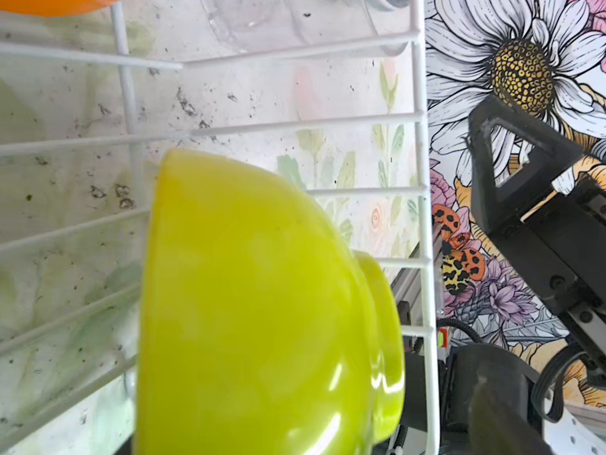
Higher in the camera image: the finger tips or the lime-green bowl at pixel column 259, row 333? the lime-green bowl at pixel column 259, row 333
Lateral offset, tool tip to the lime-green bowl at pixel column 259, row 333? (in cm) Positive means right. -1.2
